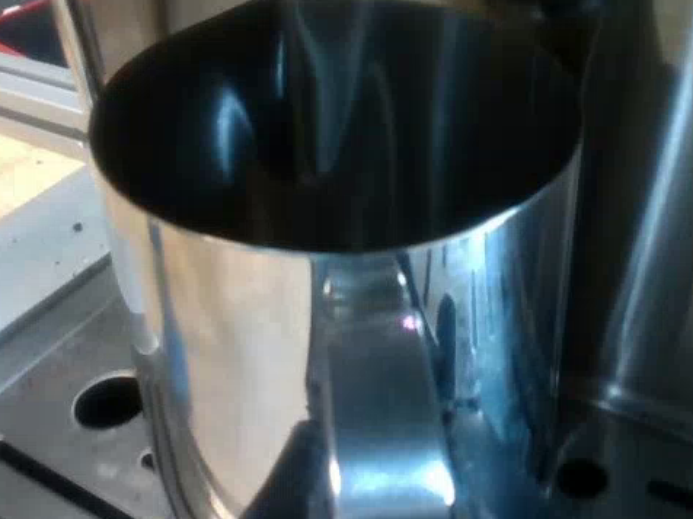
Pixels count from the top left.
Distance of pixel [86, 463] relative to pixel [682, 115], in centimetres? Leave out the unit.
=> 15.0
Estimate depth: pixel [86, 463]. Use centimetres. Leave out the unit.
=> 20.8
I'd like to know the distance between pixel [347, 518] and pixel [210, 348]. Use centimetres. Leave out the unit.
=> 5.0
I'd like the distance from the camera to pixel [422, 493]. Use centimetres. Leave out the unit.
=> 8.7
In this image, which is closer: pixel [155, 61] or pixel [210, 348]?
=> pixel [210, 348]
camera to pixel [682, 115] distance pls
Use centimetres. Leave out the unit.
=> 16.6
